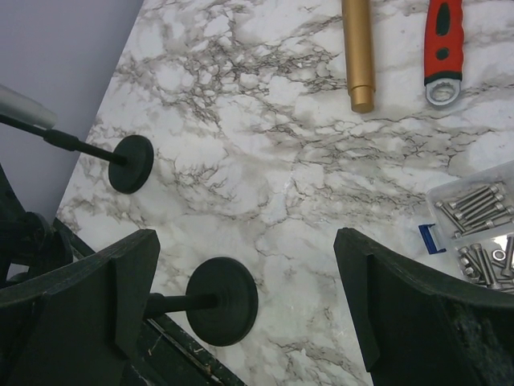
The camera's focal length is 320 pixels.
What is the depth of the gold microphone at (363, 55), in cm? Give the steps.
Actual span ≈ 3.1 cm
Edge pixels: (345, 57), (373, 55)
Span in the image = √((373 - 345)² + (57 - 55)²) = 28 px
Depth = focal length · actual span / span in the image = 320 · 3.1 / 28 = 35.4 cm
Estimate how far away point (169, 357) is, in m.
0.440
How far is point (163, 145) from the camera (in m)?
0.544
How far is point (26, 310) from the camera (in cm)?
6.5
